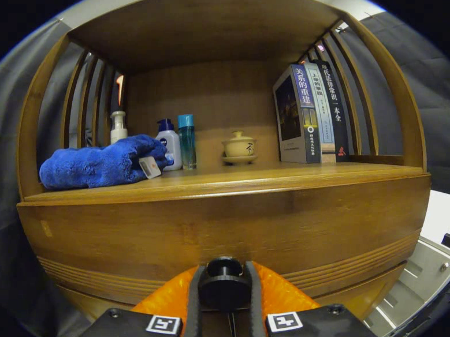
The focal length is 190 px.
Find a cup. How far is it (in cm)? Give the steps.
Pixel: (239, 147)
Opposite edges: (223, 147), (256, 147)
Size in the image = 256 − 223 = 33 px
Real size ≈ 7.5 cm
Depth = focal length × real size / size in the image = 190 × 7.5 / 33 = 43.2 cm
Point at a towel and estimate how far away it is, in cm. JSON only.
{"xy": [103, 164], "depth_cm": 18.2}
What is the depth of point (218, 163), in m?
0.509
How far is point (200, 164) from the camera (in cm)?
51.0
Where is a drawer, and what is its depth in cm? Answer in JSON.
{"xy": [220, 236], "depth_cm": 14.4}
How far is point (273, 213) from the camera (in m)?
0.142
